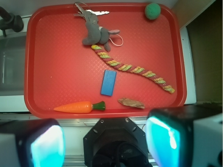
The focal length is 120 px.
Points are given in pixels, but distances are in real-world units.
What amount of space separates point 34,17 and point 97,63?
231 mm

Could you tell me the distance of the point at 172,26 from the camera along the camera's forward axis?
327 mm

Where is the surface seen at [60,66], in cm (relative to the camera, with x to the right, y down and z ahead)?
(-12.8, -5.4, 32.0)

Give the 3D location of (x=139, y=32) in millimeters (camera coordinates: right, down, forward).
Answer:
(97, -153, 330)

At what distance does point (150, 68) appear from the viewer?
322mm

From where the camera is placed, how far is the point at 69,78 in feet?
1.04

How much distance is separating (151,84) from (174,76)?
0.07 metres

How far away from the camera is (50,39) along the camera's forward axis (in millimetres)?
326

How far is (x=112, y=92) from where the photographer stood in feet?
1.03

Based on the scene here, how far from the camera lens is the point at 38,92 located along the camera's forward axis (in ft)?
1.03

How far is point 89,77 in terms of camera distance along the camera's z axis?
31.8 cm

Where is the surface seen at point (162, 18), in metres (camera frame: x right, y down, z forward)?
(0.172, -0.205, 0.335)

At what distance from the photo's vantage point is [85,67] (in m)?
0.32

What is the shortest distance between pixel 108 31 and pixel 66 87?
0.623ft

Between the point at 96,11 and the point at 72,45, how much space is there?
124 mm

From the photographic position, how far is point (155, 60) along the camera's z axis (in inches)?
12.77

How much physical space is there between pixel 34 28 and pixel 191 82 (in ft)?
1.62

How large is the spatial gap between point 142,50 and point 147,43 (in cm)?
2.7
